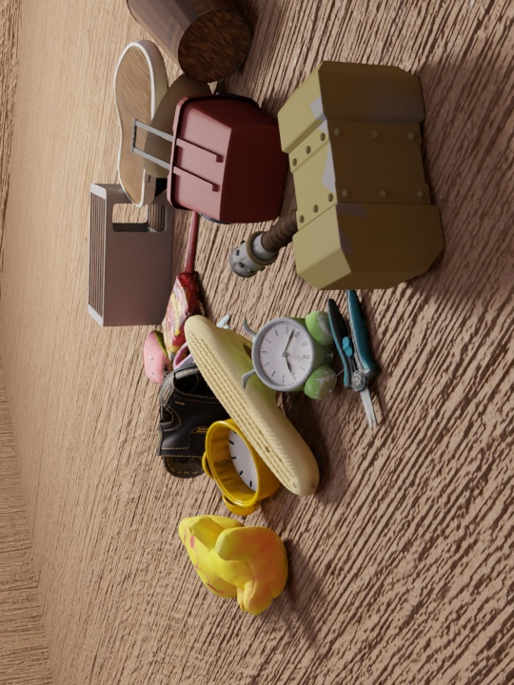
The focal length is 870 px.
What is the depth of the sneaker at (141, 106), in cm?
129.6
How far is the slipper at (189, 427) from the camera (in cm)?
120.5
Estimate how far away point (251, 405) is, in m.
0.985
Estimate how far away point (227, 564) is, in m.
1.082
